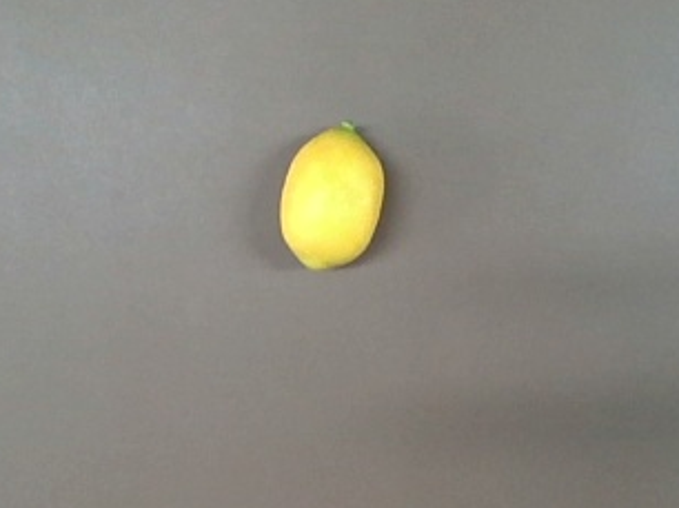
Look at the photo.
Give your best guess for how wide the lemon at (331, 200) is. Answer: around 61 mm
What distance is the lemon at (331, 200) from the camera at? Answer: around 514 mm
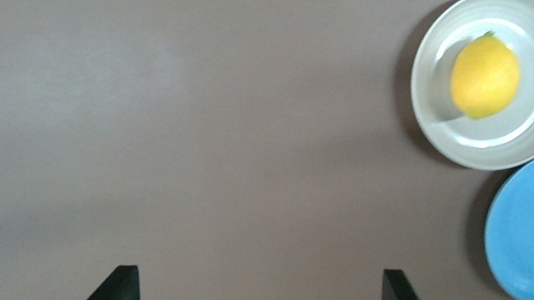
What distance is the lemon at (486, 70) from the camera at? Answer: around 407 mm
